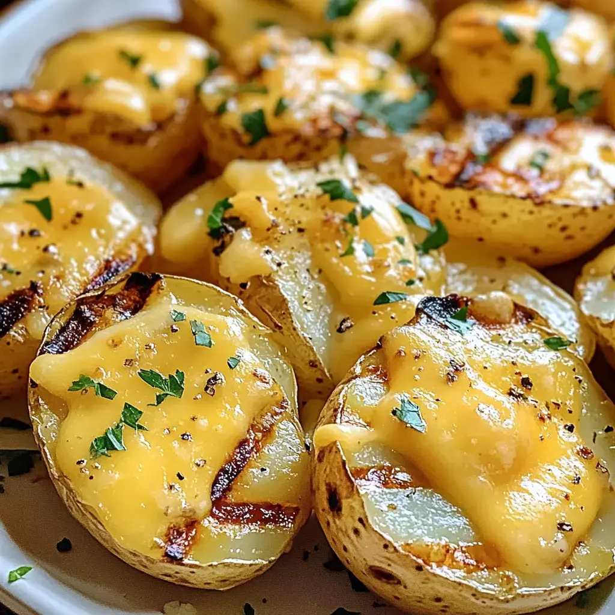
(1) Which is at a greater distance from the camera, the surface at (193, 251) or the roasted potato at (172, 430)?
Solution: The surface at (193, 251) is the more distant one.
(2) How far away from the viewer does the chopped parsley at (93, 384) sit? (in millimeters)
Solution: The camera is 199 mm from the chopped parsley at (93, 384).
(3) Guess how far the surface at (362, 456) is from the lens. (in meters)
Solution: Around 0.19 m.
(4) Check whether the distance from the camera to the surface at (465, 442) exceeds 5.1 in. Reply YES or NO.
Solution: YES.
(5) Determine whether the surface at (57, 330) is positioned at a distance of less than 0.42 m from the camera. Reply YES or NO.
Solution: YES.
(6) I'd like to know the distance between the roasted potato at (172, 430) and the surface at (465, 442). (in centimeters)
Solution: Around 5 cm, point to point.
